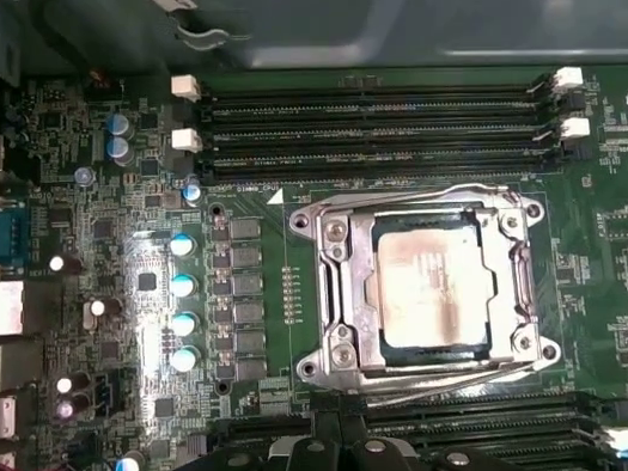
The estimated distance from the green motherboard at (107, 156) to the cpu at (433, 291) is 13.7 centimeters.
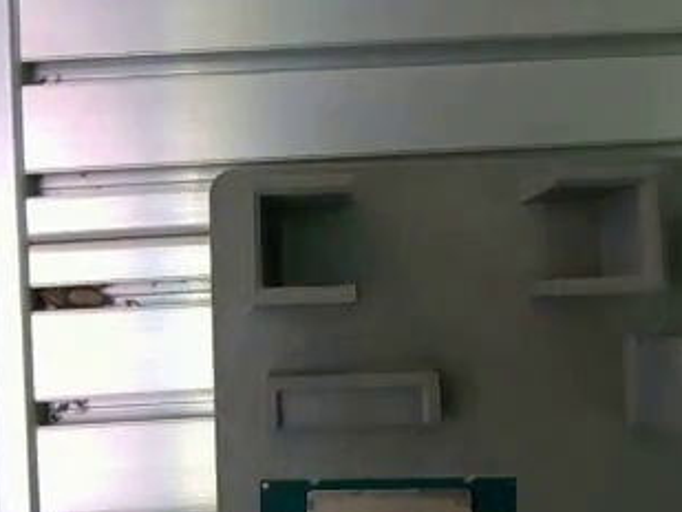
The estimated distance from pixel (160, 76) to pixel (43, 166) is 5.2 centimeters.
